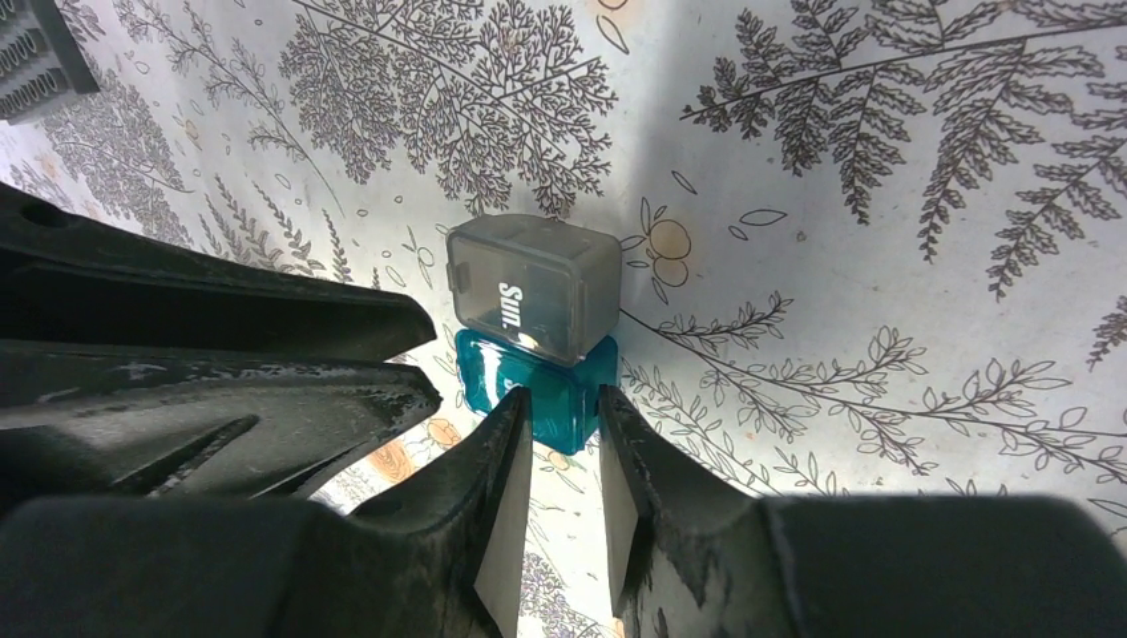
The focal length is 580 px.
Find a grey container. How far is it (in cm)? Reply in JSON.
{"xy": [533, 269], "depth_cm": 12.6}
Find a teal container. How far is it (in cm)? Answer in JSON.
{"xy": [499, 368], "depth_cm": 14.9}
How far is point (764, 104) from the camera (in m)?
0.106
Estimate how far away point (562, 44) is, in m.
0.124
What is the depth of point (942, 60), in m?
0.089
